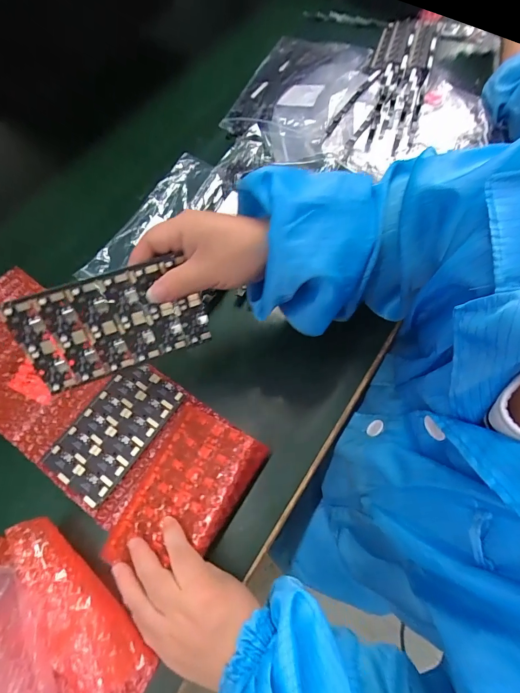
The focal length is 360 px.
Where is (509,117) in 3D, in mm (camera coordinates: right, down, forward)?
(336, -308, 480)

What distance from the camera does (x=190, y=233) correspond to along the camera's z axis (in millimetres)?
249

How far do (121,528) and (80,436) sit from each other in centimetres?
10.4

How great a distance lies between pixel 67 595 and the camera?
275 millimetres

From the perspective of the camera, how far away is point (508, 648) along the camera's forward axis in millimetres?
166

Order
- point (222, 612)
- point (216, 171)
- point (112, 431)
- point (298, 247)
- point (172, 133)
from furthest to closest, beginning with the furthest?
point (172, 133) → point (216, 171) → point (112, 431) → point (222, 612) → point (298, 247)

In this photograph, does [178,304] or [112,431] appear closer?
[178,304]

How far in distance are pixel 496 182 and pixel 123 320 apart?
26.2cm

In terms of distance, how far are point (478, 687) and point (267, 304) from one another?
24.3 cm

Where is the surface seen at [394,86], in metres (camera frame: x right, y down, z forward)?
(0.194, -0.375, 0.515)

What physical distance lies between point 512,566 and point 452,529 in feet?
0.13

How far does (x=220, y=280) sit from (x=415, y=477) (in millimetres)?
205

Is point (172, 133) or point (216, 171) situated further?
point (172, 133)

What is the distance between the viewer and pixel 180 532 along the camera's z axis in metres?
0.29

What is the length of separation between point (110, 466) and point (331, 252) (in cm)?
28.6

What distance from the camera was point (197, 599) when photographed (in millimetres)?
264

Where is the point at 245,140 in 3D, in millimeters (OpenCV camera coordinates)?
(-20, -285, 494)

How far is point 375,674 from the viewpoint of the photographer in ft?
0.79

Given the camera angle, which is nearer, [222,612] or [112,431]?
[222,612]

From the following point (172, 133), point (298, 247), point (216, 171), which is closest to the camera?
point (298, 247)

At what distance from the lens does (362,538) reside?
1.154 feet

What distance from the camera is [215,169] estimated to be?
48.0 centimetres

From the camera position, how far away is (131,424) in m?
0.36
